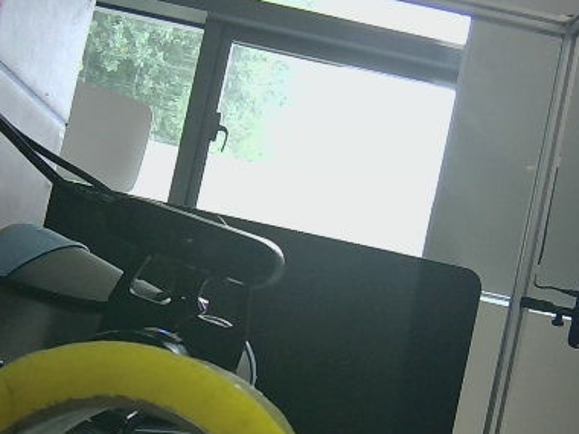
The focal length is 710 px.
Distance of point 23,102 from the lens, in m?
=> 1.119 m, roughly.
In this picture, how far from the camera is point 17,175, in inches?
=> Approximately 45.5 in.
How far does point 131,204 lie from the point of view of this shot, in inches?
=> Approximately 14.7 in.
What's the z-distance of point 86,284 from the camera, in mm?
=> It's roughly 472 mm from the lens.
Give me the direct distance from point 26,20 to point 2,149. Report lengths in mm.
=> That's roughly 196 mm.
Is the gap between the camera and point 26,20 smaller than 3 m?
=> Yes.
